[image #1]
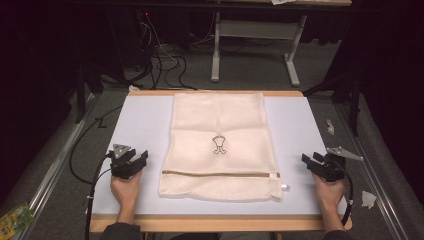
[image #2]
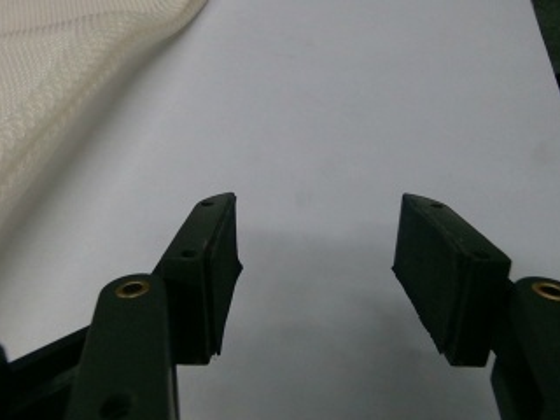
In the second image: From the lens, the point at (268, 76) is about 207 mm away.
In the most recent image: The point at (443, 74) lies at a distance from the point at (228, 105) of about 110 mm.
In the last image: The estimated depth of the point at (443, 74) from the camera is 189 mm.
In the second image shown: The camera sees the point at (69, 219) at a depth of 166 mm.
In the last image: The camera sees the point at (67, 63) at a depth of 193 mm.
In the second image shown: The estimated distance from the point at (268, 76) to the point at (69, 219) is 123 mm.
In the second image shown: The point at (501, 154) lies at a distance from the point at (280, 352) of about 119 mm.
